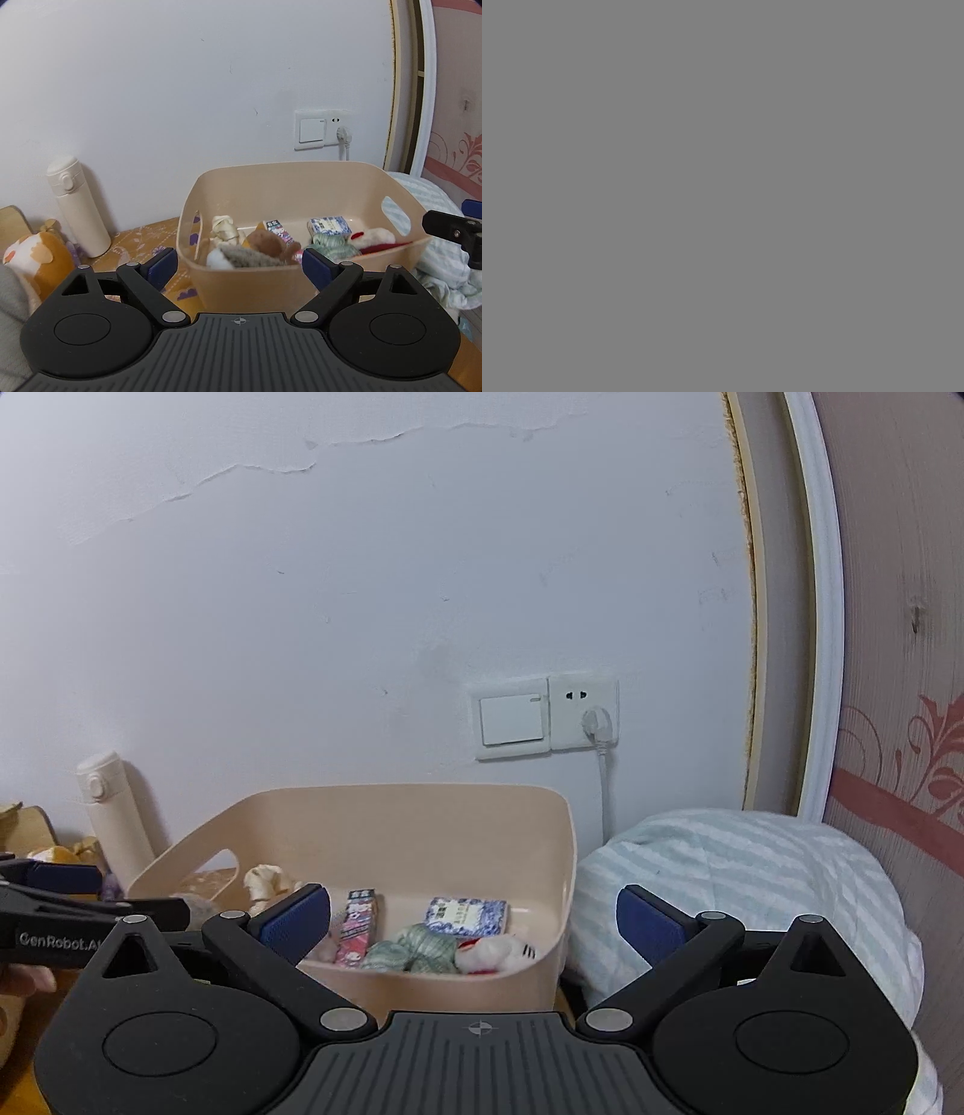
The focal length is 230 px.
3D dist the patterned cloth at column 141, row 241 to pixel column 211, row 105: 27.3 cm.
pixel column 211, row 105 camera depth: 36.7 cm.
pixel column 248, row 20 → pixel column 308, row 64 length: 15.4 cm.
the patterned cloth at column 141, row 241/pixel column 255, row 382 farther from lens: The patterned cloth at column 141, row 241.
